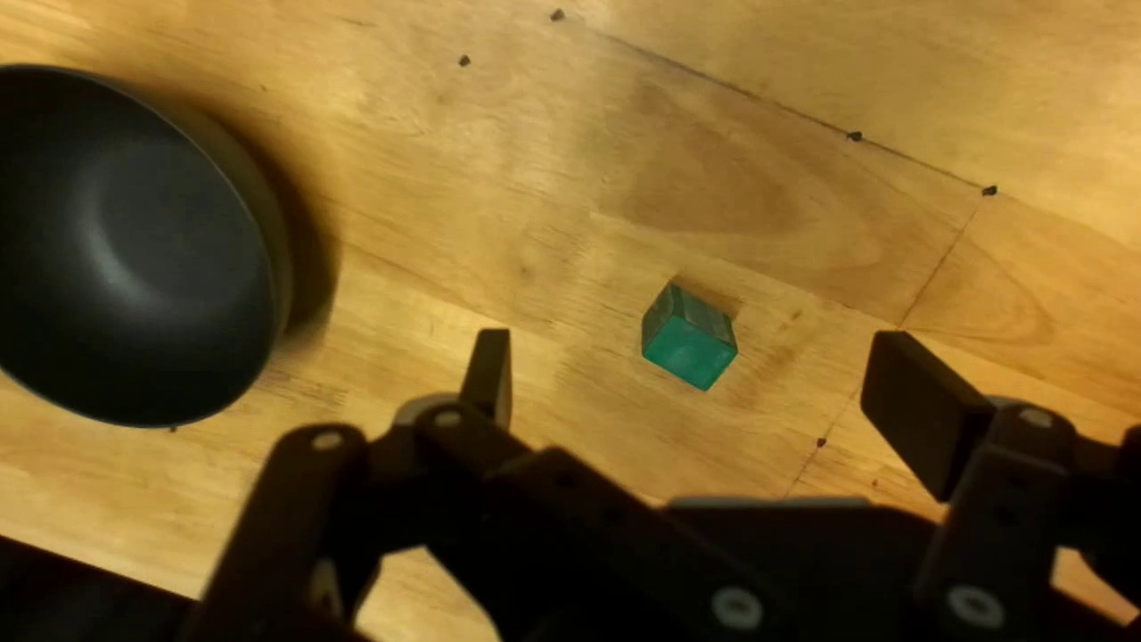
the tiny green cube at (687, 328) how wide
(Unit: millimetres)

48

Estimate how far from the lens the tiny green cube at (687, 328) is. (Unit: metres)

0.297

